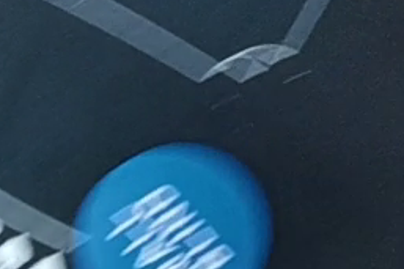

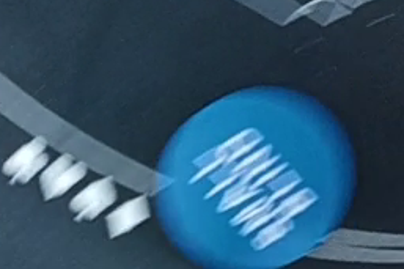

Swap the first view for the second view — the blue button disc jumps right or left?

Right

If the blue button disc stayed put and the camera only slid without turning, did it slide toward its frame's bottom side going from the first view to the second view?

Yes

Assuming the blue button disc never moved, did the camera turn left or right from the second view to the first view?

Right

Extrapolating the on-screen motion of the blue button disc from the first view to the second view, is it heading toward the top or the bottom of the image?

The top

